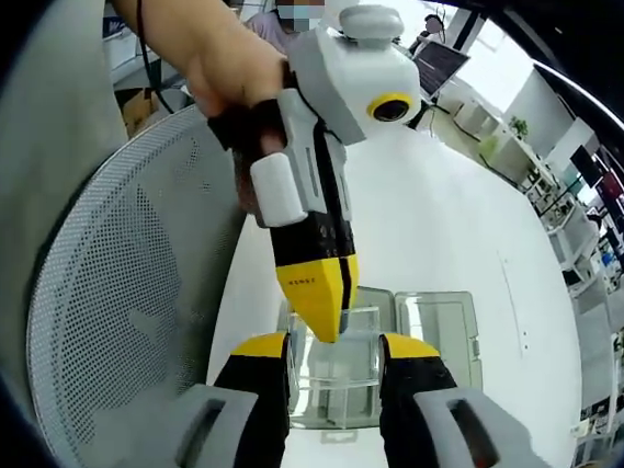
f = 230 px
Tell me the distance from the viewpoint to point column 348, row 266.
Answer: roughly 13.0cm
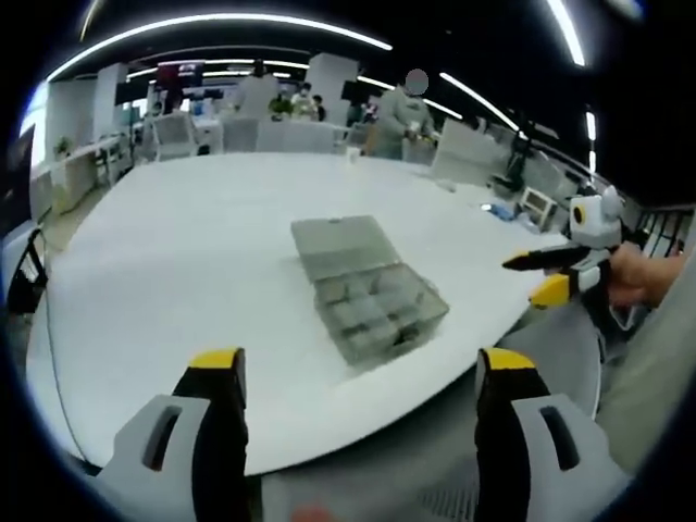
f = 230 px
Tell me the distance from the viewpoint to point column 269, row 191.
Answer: roughly 63.3cm
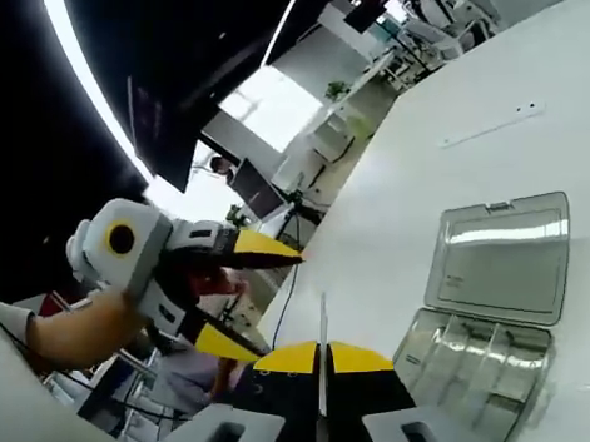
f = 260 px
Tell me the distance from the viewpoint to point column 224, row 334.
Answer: roughly 16.8cm
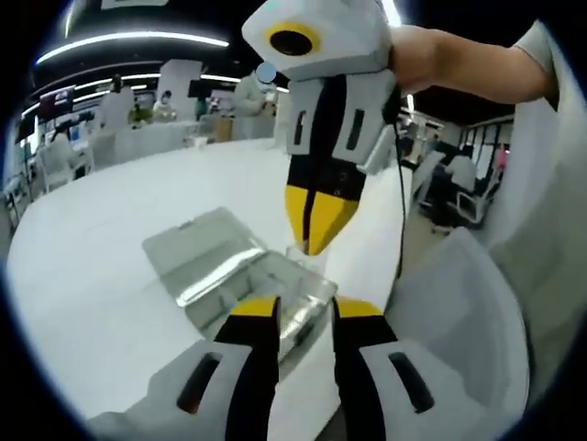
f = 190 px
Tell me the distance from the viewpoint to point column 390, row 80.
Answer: roughly 8.5cm
